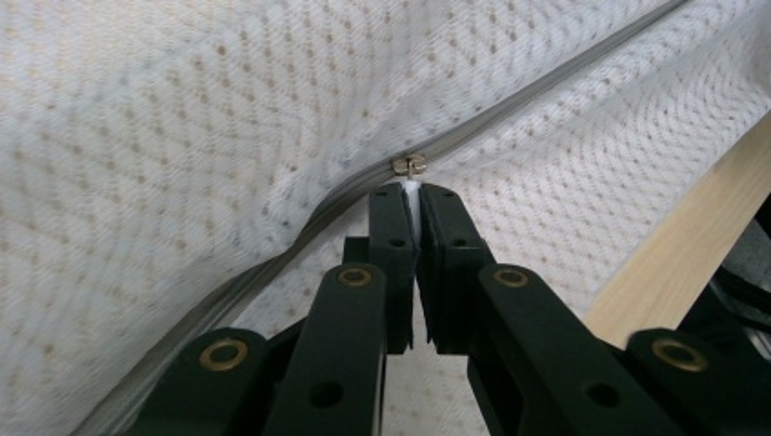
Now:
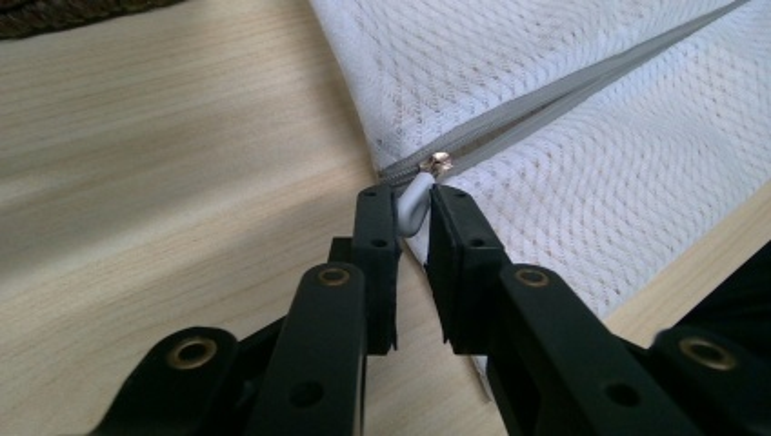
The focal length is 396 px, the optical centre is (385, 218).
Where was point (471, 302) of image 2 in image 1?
on the gripper
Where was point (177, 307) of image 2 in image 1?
out of view
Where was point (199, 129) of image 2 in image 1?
out of view
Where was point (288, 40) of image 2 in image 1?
out of view
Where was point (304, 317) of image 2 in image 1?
on the gripper
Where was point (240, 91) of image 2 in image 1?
out of view
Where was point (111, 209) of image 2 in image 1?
out of view
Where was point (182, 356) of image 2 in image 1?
on the gripper
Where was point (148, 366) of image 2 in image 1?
on the gripper
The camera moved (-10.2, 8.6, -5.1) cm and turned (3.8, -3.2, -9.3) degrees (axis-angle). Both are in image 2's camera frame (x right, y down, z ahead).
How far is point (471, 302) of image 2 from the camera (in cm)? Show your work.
Same point in image 1: it moves with the camera, so can't triangulate
Estimated depth: about 8.0 cm
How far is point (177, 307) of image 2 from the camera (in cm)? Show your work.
Same point in image 1: out of view, so can't triangulate
Estimated depth: about 10.2 cm
